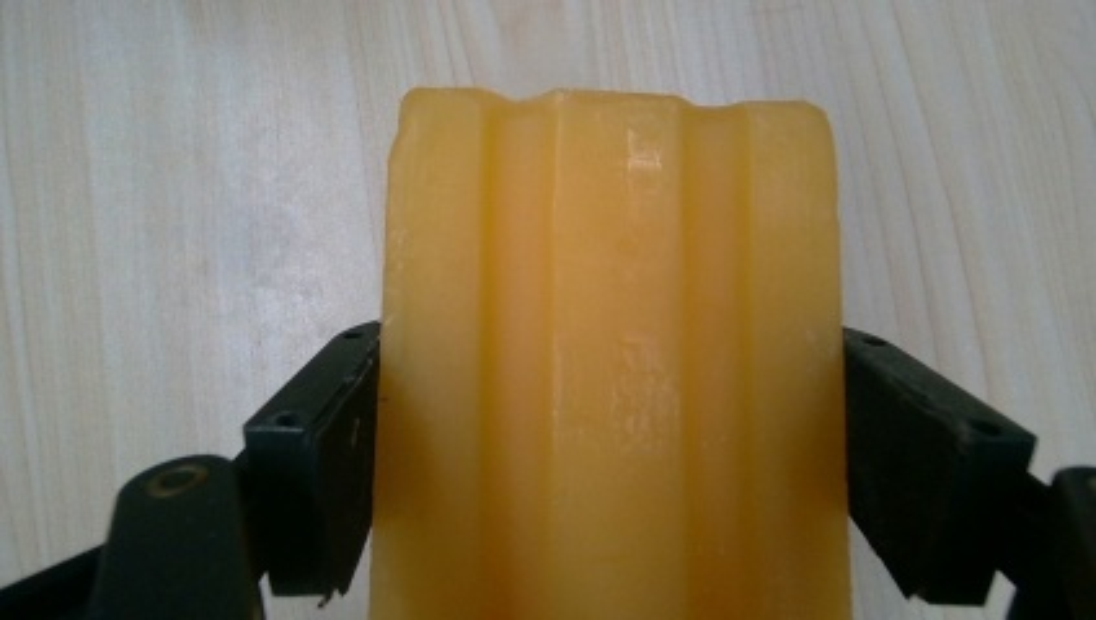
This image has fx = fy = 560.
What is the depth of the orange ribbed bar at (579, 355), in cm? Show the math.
Real size ≈ 6.6 cm
Endpoints: (383, 355), (841, 355)
Size in pixels = 841 - 383 = 458 px
Depth = focal length · real size / size in pixels = 560 · 6.6 / 458 = 8.1 cm
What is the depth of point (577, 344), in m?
0.078
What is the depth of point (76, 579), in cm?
5.8
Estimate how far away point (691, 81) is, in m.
0.182
